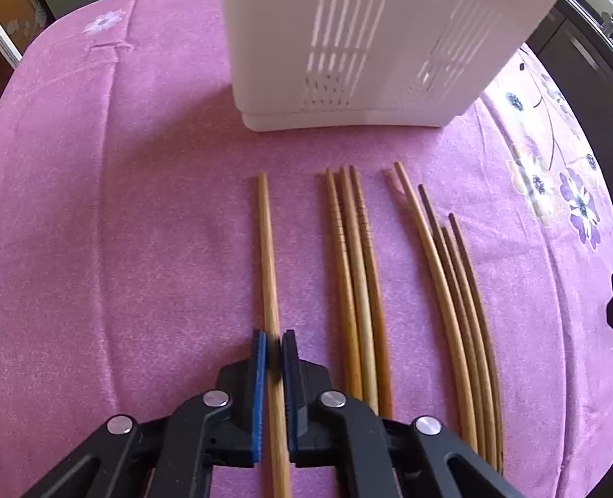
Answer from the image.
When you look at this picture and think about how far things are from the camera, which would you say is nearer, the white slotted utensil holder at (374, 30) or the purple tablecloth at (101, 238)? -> The white slotted utensil holder.
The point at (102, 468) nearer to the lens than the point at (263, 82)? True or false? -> True.
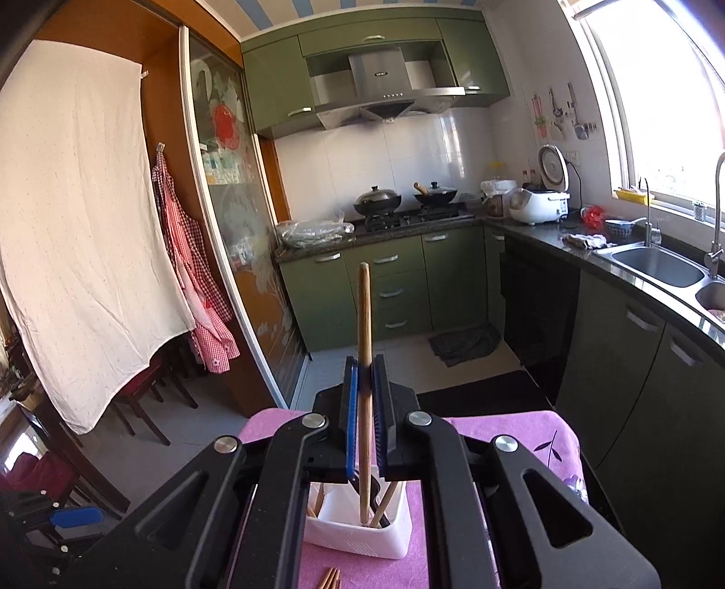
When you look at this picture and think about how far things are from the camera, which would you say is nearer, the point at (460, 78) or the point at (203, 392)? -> The point at (460, 78).
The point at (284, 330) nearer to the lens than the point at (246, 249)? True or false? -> False.
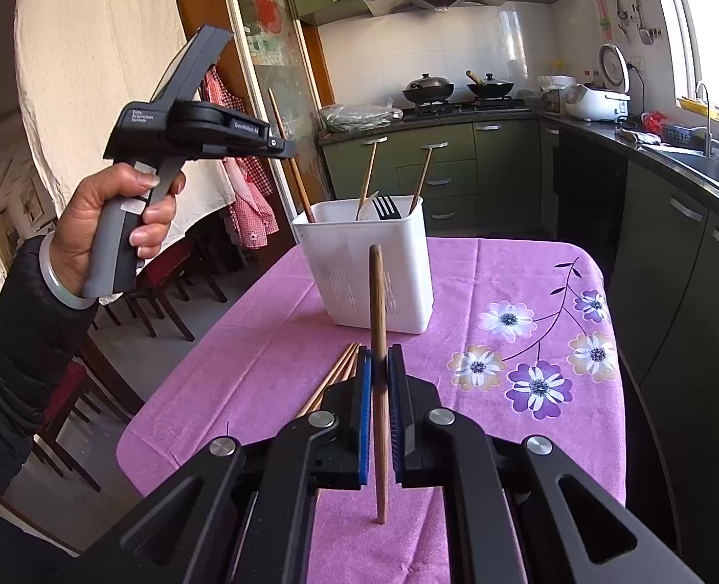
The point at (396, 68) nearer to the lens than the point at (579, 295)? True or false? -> False.
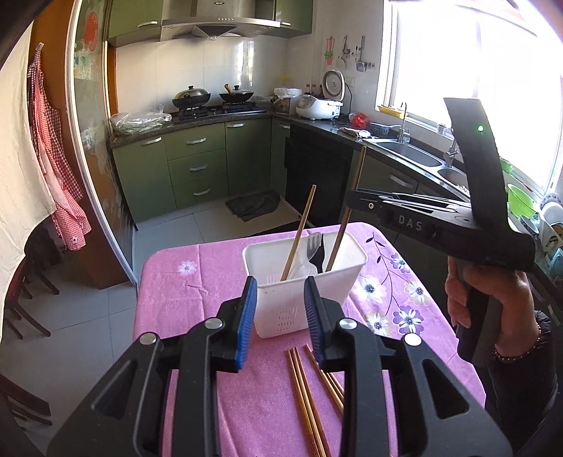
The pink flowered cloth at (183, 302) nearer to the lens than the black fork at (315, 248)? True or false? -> False.
